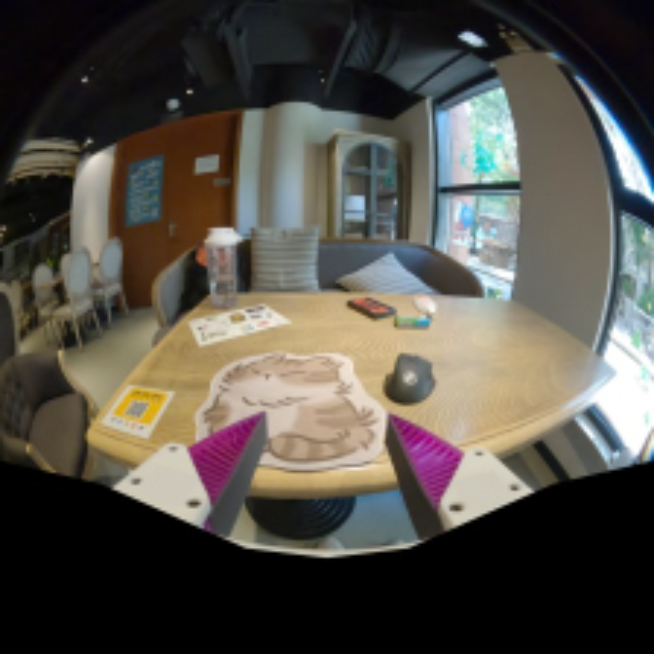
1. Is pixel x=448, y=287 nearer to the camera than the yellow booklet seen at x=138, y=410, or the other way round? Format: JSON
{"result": "yellow booklet seen at x=138, y=410"}
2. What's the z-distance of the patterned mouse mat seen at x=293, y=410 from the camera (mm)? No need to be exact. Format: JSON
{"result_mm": 323}
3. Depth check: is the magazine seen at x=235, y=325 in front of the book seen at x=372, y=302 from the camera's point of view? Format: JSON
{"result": true}
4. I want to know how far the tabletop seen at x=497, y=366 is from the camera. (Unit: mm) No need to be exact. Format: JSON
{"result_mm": 422}
